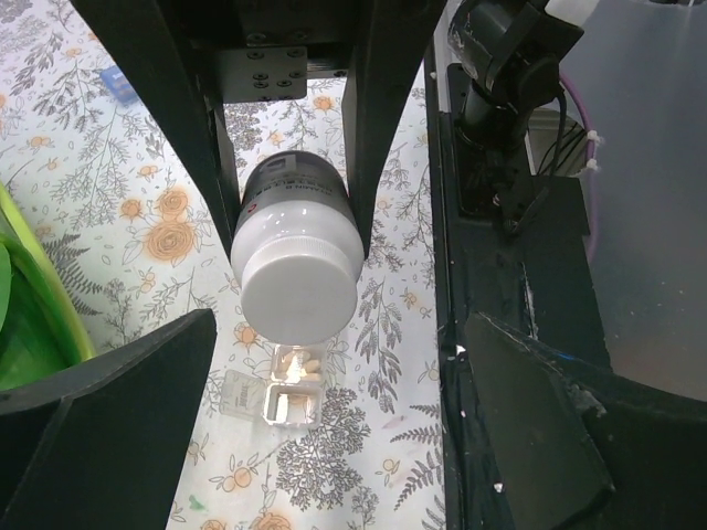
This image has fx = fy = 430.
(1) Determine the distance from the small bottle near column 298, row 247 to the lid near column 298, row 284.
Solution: Close to 0.5 inches.
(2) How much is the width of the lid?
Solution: About 1.5 inches across.
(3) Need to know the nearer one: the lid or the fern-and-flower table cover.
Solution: The lid, by the look of it.
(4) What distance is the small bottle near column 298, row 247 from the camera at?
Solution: Its depth is about 5.4 inches.
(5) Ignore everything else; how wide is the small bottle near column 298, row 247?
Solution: Approximately 1.9 inches.
